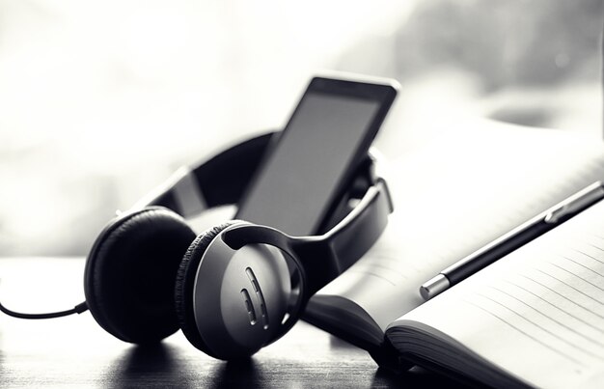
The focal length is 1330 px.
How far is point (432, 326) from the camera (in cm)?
69.4
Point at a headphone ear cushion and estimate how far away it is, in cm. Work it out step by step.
Pixel: (190, 284)
Opposite edges: (186, 338), (203, 233)
Apparent size = sqrt((203 - 186)^2 + (338 - 233)^2) = 106 px
Real size: about 5.8 cm
Depth = focal length * real size / apparent size = 1330 * 5.8 / 106 = 72.8 cm
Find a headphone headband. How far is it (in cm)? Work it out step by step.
Pixel: (237, 178)
Opposite edges: (133, 207), (380, 178)
Apparent size = sqrt((380 - 133)^2 + (207 - 178)^2) = 249 px
Real size: about 18.1 cm
Depth = focal length * real size / apparent size = 1330 * 18.1 / 249 = 96.7 cm
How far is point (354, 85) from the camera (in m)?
0.898
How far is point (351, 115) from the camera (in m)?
0.882
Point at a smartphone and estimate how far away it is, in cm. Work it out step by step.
Pixel: (316, 154)
Opposite edges: (262, 224), (380, 81)
Apparent size = sqrt((380 - 262)^2 + (224 - 81)^2) = 185 px
Real size: about 12.4 cm
Depth = focal length * real size / apparent size = 1330 * 12.4 / 185 = 89.1 cm
